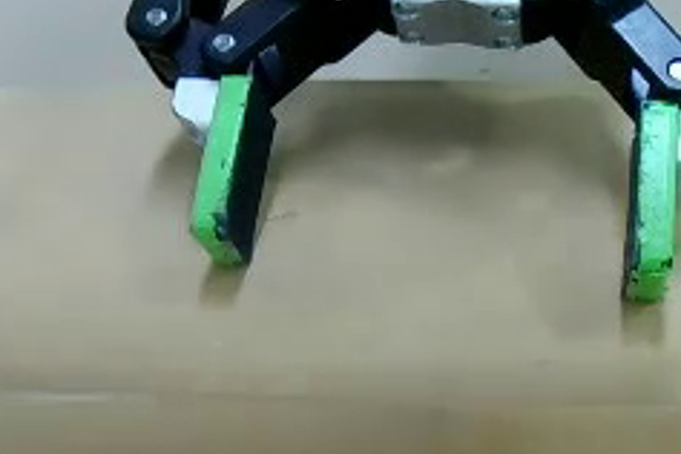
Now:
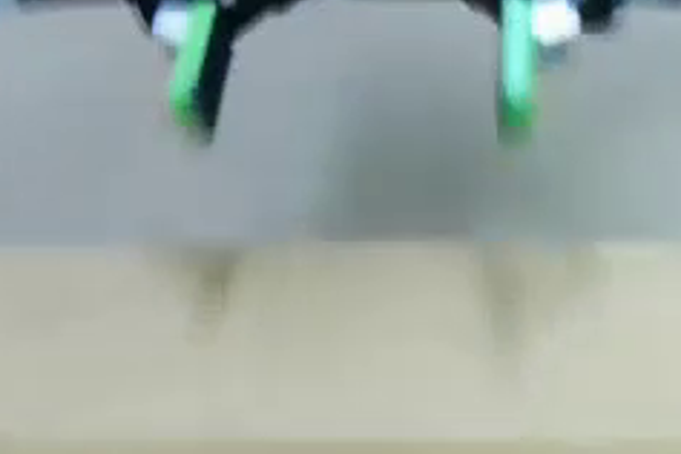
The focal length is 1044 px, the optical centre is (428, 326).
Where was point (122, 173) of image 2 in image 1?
hidden
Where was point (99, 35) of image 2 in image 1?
out of view
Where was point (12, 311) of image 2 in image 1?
[80, 157]
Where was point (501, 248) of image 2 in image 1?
out of view
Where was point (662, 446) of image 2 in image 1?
out of view
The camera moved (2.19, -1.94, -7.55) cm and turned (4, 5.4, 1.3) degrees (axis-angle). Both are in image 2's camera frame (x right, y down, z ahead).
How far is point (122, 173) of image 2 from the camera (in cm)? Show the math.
Same point in image 1: hidden, so can't triangulate
Depth ≈ 58.1 cm
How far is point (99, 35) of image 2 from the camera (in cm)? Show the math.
Same point in image 1: out of view, so can't triangulate
Depth ≈ 72.3 cm
